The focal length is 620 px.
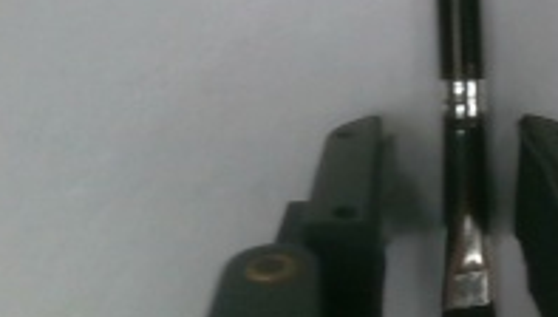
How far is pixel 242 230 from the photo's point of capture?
11.3 centimetres

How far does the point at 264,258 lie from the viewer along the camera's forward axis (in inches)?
2.82

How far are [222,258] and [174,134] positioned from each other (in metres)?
0.02

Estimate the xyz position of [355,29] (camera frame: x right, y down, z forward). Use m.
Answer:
(0.013, -0.022, 0.101)

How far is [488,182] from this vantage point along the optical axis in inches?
3.98

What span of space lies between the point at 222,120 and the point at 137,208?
22mm

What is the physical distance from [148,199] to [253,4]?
3.9 cm

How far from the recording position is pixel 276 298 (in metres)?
0.07

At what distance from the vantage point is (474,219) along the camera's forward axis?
0.315 ft

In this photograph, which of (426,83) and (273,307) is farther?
(426,83)

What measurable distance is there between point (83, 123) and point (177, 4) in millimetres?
27

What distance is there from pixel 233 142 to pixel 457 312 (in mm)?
47

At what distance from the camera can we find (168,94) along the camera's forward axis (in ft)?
0.36

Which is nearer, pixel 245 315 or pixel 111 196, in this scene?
pixel 245 315

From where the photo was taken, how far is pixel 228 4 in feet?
0.34

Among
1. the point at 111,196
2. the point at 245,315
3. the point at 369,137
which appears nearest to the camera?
the point at 245,315

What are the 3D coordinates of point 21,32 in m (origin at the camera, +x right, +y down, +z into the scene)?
(-0.042, -0.021, 0.112)

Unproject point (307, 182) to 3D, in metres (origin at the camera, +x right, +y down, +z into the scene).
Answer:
(0.005, 0.004, 0.109)

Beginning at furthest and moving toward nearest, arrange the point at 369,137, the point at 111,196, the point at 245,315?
the point at 111,196 → the point at 369,137 → the point at 245,315

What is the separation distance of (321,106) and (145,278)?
46 mm

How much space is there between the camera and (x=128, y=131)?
113 mm

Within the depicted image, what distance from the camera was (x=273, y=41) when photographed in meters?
0.10

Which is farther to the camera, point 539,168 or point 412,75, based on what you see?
point 412,75
